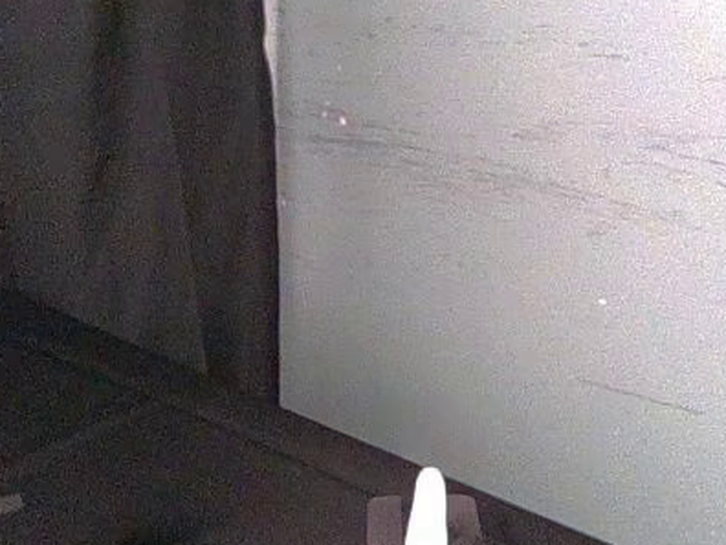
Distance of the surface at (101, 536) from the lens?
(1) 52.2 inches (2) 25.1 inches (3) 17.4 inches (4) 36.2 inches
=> (3)
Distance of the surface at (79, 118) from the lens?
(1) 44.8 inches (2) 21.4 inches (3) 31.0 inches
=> (3)
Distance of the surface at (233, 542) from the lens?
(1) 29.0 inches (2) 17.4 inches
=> (2)
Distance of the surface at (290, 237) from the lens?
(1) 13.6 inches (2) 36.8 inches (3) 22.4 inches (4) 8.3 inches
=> (2)
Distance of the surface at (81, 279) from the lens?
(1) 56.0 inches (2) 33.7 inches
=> (2)
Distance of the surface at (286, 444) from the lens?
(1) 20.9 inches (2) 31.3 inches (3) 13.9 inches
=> (1)
